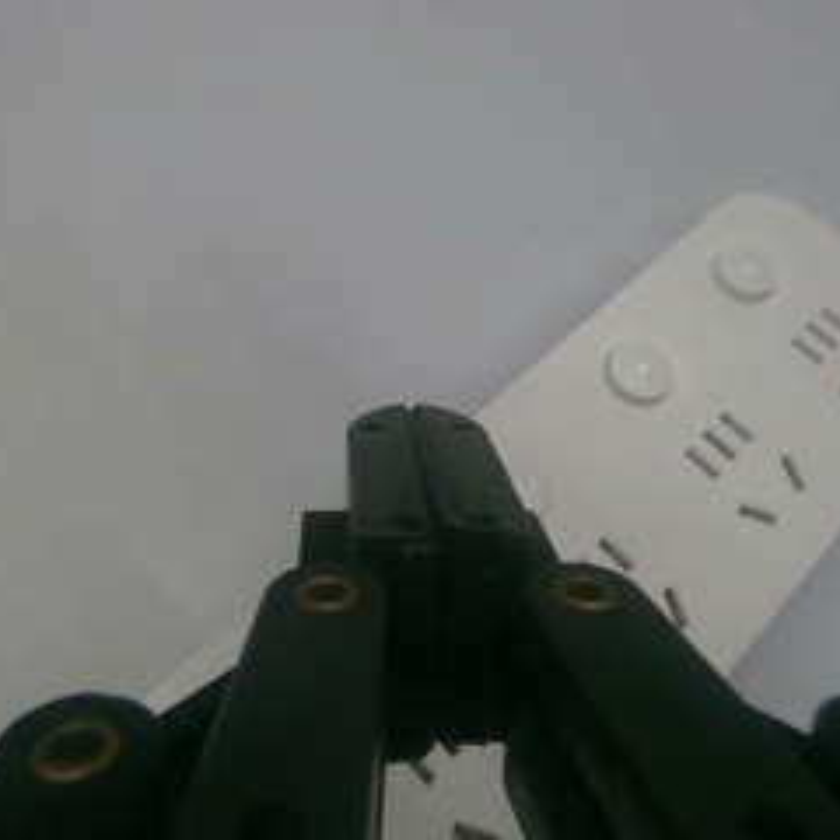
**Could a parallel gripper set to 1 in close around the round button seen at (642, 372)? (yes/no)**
Yes.

